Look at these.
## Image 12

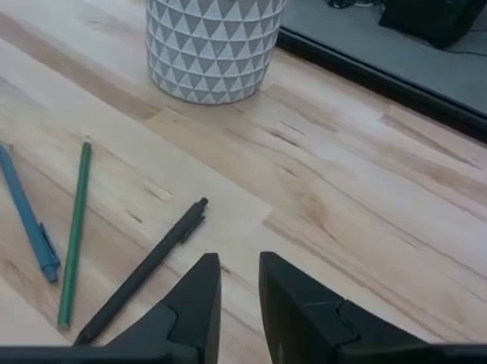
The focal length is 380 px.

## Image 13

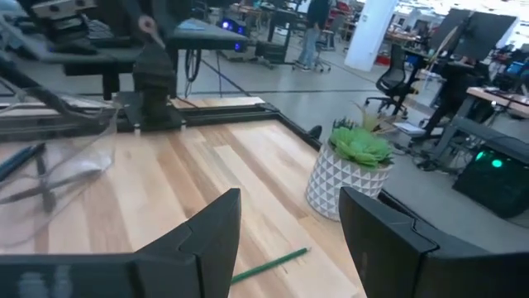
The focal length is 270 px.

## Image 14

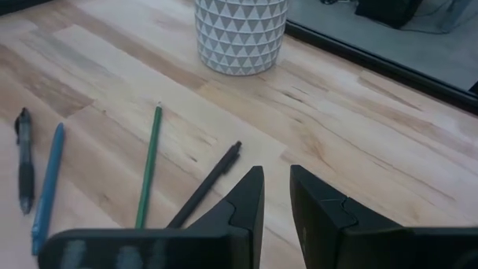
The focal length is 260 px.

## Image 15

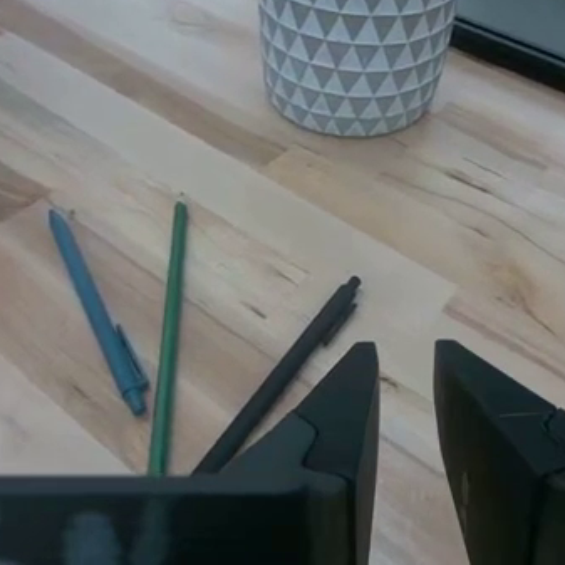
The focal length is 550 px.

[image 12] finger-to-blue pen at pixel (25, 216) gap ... 22.2 cm
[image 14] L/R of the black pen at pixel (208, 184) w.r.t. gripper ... left
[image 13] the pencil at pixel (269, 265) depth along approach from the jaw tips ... 21.2 cm
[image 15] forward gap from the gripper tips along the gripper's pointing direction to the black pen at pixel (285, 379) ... 12.6 cm
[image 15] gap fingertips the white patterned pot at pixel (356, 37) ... 26.2 cm
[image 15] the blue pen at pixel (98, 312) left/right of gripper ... left
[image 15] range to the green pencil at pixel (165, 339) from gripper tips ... 19.2 cm
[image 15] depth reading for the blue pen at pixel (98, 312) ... 27.5 cm
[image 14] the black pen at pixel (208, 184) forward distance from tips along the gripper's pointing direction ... 12.6 cm
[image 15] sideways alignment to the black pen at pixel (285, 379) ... 4.3 cm to the left
